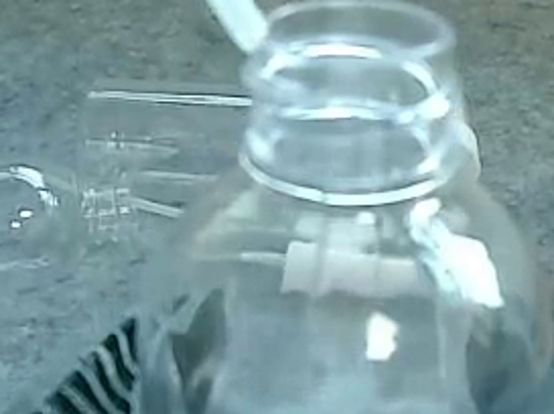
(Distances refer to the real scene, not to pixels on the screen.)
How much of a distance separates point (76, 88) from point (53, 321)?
13.3 cm

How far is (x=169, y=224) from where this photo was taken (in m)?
0.318

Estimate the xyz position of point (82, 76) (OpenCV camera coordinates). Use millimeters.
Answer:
(-83, -56, 396)

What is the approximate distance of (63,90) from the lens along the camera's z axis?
0.388 meters

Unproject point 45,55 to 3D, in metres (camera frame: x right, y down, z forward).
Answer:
(-0.102, -0.067, 0.410)

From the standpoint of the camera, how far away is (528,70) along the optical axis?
37.8 centimetres

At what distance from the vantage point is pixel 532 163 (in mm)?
331

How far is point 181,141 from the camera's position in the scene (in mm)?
355

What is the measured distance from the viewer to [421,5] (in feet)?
1.399

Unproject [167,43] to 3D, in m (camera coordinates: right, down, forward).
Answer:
(-0.049, -0.074, 0.412)

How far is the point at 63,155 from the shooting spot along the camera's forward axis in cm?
35.3

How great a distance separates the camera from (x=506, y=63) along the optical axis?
0.383 meters

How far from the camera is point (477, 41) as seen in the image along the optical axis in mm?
398
